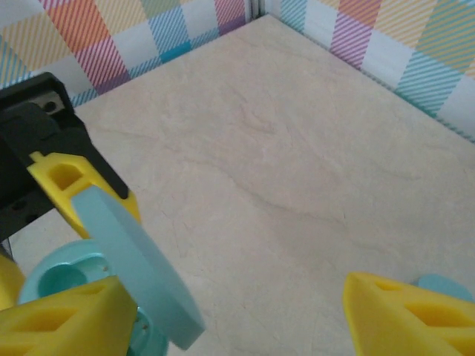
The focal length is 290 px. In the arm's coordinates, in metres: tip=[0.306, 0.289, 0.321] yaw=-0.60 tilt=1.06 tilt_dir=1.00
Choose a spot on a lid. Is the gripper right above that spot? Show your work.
Lid: pixel (145, 274)
Spot straight below the gripper: (253, 352)
Offset right in the picture ~ -0.021 m
Offset up in the picture ~ -0.002 m
Picture right, in the arm's axes = (cos(yaw), sin(yaw)) = (cos(-0.60), sin(-0.60)) = (0.825, -0.565)
Picture up, in the arm's axes = (-sin(yaw), cos(yaw)) = (0.565, 0.825)
Move = offset right * picture right + offset up * picture up = -0.021 * (0.825, -0.565) + (-0.002) * (0.565, 0.825) = (-0.018, 0.010) m
New position = tip + move = (0.306, 0.289) + (-0.018, 0.010) = (0.288, 0.299) m
Length of the move = sqrt((-0.018)**2 + 0.010**2) = 0.021 m
Lined up (within 0.02 m)? 0.021 >= 0.02, so no
